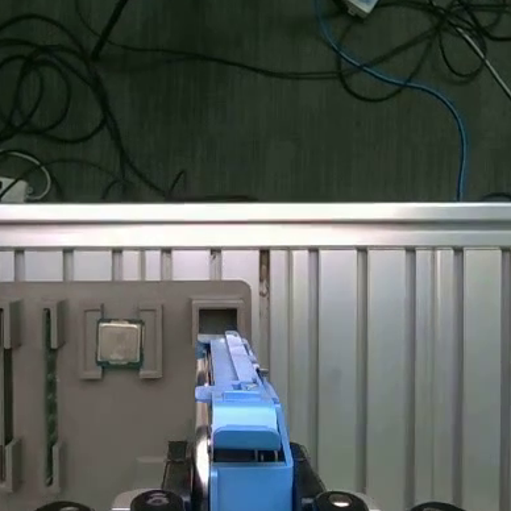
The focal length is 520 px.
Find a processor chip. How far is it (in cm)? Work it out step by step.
Location: (119, 344)
Edges: (119, 320), (119, 366)
Apparent size = 366 − 320 = 46 px
Actual size ≈ 3.6 cm
Distance = focal length × actual size / apparent size = 520 × 3.6 / 46 = 40.7 cm
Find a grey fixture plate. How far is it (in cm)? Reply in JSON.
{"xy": [41, 395], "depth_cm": 41.1}
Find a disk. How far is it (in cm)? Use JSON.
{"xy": [237, 395], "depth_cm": 14.6}
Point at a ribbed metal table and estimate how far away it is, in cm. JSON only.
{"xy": [415, 373], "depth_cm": 42.7}
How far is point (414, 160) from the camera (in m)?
1.273
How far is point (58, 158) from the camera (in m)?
1.268
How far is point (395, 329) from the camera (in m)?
0.427
